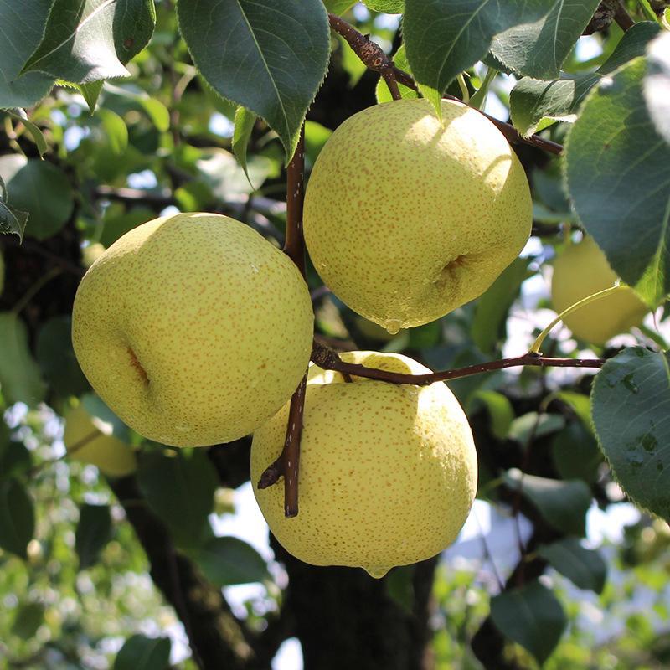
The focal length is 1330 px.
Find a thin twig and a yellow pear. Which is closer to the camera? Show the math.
Thin twig: pixel (298, 397), depth ≈ 50.1 cm
Yellow pear: pixel (193, 329), depth ≈ 45.3 cm
Depths: 45.3 < 50.1
Answer: yellow pear
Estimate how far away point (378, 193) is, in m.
0.47
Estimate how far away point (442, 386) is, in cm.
54.0
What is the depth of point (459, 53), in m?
0.43
